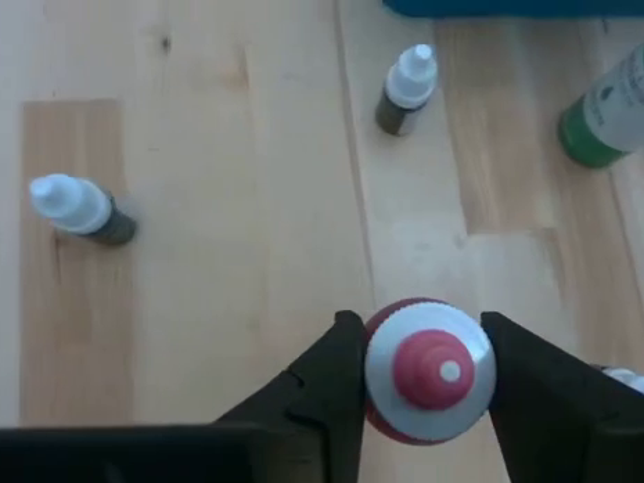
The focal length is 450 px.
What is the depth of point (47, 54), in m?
0.185
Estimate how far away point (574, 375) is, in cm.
7.1
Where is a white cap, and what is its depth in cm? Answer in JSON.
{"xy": [68, 199], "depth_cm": 13.6}
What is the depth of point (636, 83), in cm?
16.4
